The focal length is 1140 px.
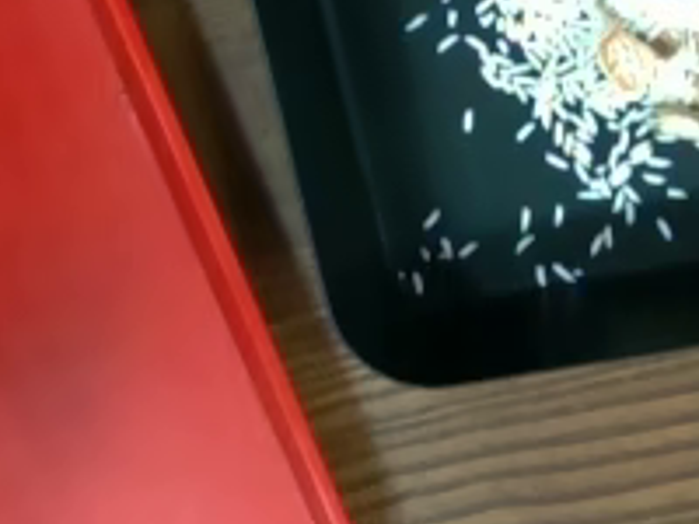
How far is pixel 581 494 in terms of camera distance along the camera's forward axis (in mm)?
325

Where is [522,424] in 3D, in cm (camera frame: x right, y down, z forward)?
(4.8, 4.5, 32.2)

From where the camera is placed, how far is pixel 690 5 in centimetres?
27.9

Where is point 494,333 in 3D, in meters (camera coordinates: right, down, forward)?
(0.039, 0.019, 0.311)

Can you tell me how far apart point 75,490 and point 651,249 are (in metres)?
0.188

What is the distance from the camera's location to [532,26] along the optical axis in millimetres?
292

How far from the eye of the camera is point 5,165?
32.8cm

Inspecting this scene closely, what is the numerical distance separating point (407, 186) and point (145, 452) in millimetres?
116

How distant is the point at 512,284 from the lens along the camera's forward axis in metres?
0.312

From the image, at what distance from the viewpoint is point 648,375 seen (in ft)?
1.025

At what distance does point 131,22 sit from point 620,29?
5.00 inches

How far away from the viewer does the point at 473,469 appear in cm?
32.9

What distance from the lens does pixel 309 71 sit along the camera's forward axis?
0.296 meters

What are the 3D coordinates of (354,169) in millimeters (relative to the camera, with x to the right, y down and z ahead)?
(1, -25, 307)

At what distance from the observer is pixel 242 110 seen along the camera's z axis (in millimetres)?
313

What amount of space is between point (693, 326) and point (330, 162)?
0.102 m
